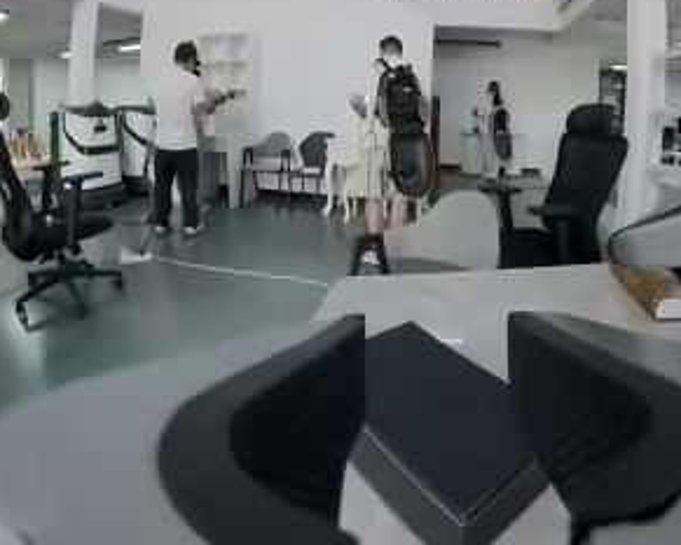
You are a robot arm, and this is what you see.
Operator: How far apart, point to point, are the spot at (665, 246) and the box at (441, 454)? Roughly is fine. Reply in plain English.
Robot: A string stretched from the spot at (665, 246) to the box at (441, 454) would measure 0.2 m.
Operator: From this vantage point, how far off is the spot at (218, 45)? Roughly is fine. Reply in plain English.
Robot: Judging by eye, the spot at (218, 45) is 3.6 m from the camera.
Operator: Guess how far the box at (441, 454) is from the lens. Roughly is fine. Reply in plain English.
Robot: The camera sees the box at (441, 454) at a depth of 0.3 m.
